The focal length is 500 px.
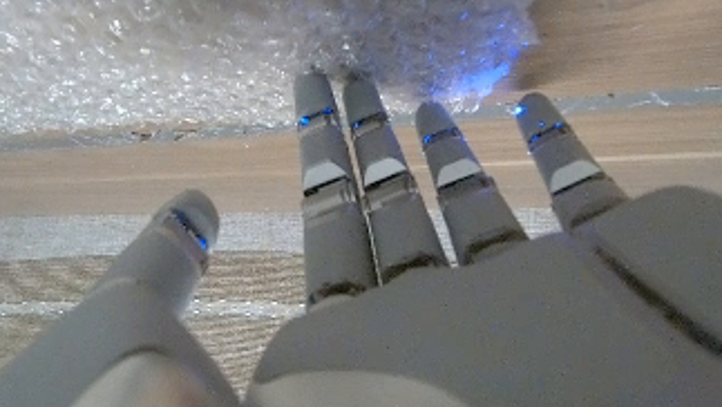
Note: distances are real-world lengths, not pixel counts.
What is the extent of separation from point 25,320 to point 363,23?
639 mm

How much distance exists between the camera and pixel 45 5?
122mm

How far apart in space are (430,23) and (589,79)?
0.283ft

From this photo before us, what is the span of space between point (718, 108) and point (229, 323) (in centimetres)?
44.1

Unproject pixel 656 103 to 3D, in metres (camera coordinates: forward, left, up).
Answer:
(0.213, -0.120, 0.039)

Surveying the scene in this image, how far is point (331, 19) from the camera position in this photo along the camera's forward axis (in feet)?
0.41

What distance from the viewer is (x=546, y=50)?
0.16 m

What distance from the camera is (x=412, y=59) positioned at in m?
0.14

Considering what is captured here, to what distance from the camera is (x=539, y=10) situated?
0.13 meters

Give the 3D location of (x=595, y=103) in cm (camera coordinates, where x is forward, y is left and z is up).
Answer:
(21.2, -9.6, 3.9)

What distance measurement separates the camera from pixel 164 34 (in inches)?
5.34

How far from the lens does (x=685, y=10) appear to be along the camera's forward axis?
14.1 centimetres

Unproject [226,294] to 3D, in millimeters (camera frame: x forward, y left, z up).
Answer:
(525, 143, -86)

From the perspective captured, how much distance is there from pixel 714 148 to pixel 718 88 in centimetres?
9.4

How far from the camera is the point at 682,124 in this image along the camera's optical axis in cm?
23.6

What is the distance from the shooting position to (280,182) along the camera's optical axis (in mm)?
371
